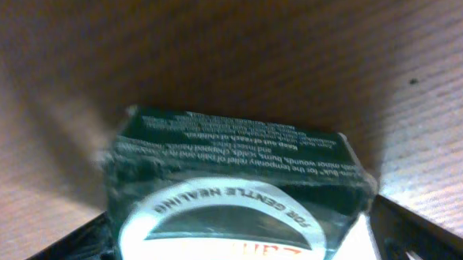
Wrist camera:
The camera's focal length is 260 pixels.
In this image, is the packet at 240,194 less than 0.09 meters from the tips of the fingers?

Yes

